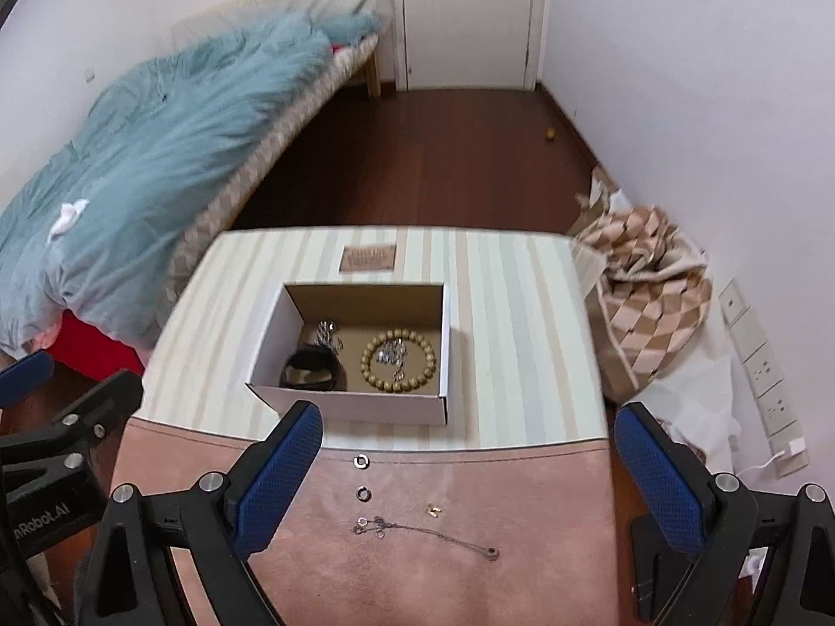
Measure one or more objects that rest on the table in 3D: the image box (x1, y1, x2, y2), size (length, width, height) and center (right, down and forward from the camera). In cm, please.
1. white cardboard box: [246, 283, 450, 426], [18.4, 13.1, 6.9], [-6.2, 4.0, 34.9] cm

